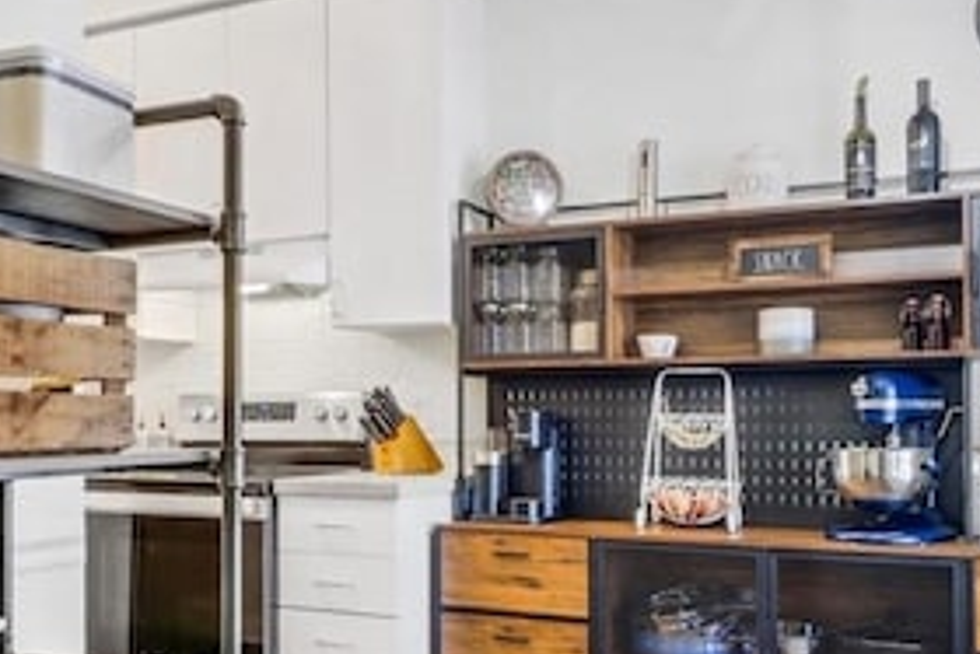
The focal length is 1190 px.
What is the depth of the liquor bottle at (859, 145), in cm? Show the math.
Edges: (860, 76), (859, 199)
True span ≈ 32.6 cm
Span in pixels = √((860 − 859)² + (199 − 76)²) = 123 px
Depth = focal length × true span ÷ span in pixels = 1190 × 32.6 ÷ 123 = 315.4 cm
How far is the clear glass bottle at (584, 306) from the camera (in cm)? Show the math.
Edges: (586, 267), (584, 354)
True span ≈ 25.4 cm
Span in pixels = √((586 − 584)² + (354 − 267)²) = 87 px
Depth = focal length × true span ÷ span in pixels = 1190 × 25.4 ÷ 87 = 347.4 cm
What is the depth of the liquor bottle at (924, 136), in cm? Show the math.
Edges: (922, 77), (924, 194)
True span ≈ 30.5 cm
Span in pixels = √((924 − 922)² + (194 − 77)²) = 117 px
Depth = focal length × true span ÷ span in pixels = 1190 × 30.5 ÷ 117 = 310.2 cm
